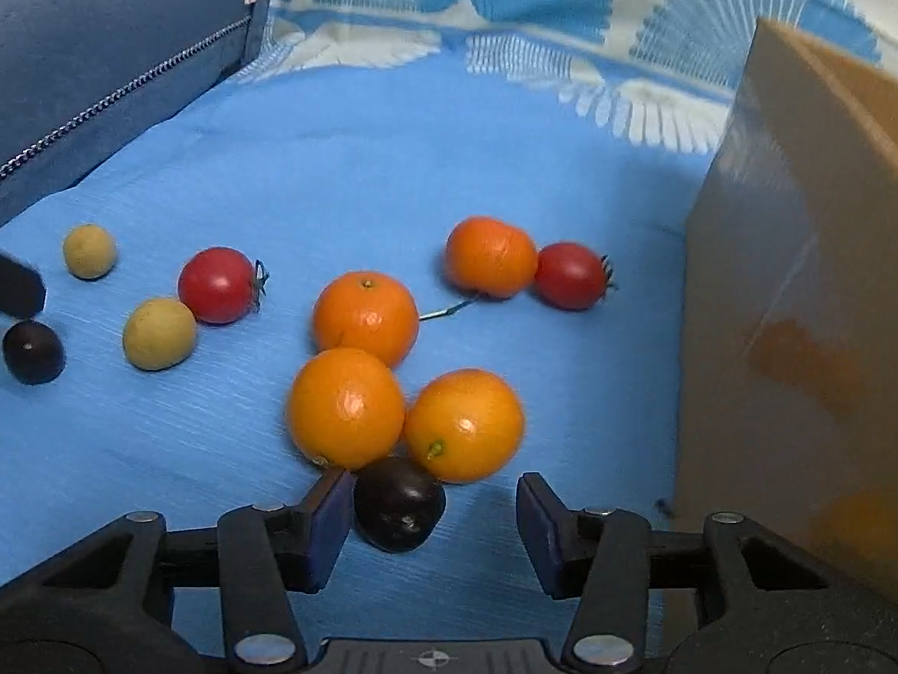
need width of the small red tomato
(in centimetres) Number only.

3.4

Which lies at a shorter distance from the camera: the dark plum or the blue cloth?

dark plum

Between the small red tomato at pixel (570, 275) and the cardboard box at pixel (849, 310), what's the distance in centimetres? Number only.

14.5

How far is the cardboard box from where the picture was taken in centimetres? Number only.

10.7

